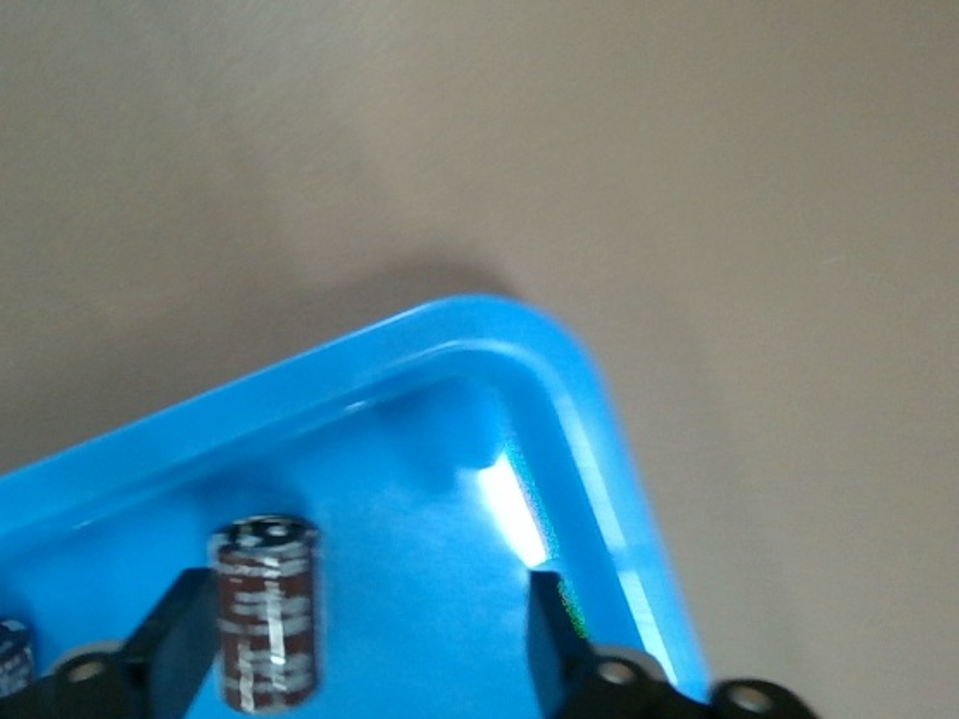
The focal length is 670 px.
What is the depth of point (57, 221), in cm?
18.4
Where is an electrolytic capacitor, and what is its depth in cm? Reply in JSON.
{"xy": [268, 614], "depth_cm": 17.0}
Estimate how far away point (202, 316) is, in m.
0.190
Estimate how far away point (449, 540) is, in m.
0.202
